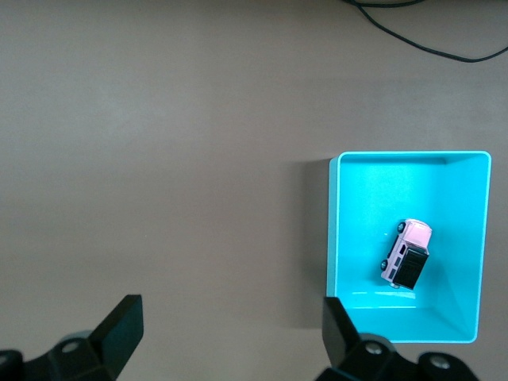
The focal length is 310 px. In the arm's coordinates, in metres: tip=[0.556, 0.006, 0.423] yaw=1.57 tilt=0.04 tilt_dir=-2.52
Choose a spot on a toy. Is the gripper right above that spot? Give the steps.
Toy: at (402, 265)
Spot straight below the gripper: (252, 207)
Gap right in the image ~ 0.254 m
Gap up in the image ~ -0.097 m
Image right, in the arm's axes = (cos(yaw), sin(yaw)) = (cos(1.57), sin(1.57)) = (0.001, 1.000)
Image up, in the arm's axes = (-sin(yaw), cos(yaw)) = (-1.000, 0.001)
Move = gap right * image right + gap up * image up = 0.254 * (0.001, 1.000) + (-0.097) * (-1.000, 0.001) = (0.097, 0.254) m
Goal = tip + move = (0.556, 0.006) + (0.097, 0.254) = (0.653, 0.260) m
Distance to move = sqrt(0.097**2 + 0.254**2) = 0.272 m
Lined up (within 0.02 m)? 0.272 >= 0.02, so no
